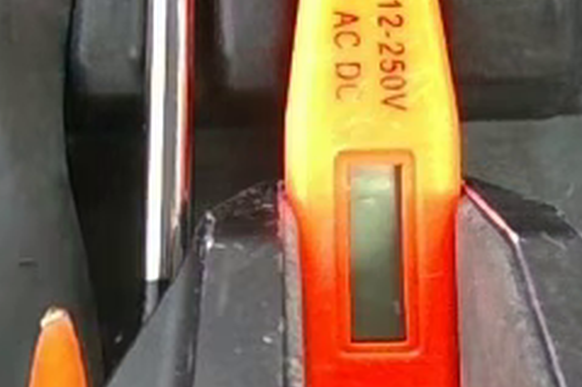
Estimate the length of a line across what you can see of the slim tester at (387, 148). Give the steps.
True size ≈ 1.7 cm
Endpoints: (287, 151), (460, 146)
Size in pixels = √((460 - 287)² + (151 - 146)²) = 173 px
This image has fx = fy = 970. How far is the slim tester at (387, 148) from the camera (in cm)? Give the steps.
Distance from the camera = focal length · true size / size in pixels = 970 · 1.7 / 173 = 9.5 cm
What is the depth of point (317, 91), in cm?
9.6
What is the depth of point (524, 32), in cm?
10.1
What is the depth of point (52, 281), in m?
0.098
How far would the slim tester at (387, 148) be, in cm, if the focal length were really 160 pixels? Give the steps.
Distance from the camera = focal length · true size / size in pixels = 160 · 1.7 / 173 = 1.6 cm
